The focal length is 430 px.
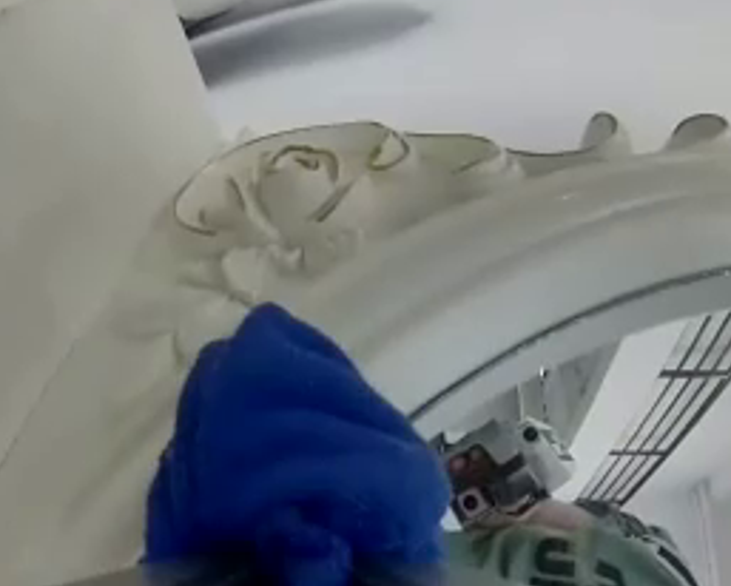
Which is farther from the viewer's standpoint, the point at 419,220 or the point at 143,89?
the point at 143,89

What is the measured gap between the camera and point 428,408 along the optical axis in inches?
5.82

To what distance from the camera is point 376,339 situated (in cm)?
13.7

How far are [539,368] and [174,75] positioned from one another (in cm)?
30.5

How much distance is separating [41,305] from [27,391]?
0.132 feet

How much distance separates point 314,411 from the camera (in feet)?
0.342

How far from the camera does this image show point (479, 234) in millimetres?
159

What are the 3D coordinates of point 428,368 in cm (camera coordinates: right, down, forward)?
(2.1, 2.5, 14.3)

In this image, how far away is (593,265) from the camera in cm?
15.9

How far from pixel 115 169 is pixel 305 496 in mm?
216

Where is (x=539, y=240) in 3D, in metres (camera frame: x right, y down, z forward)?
(0.063, -0.019, 0.154)

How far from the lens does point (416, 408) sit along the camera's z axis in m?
0.146

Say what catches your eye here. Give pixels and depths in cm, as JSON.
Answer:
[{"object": "cloth", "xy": [291, 465], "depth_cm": 9.7}]

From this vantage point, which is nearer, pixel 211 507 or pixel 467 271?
pixel 211 507

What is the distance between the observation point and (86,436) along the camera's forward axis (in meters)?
0.136

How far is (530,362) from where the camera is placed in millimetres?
161

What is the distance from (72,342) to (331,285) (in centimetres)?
13.0

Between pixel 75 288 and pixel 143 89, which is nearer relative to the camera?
pixel 75 288
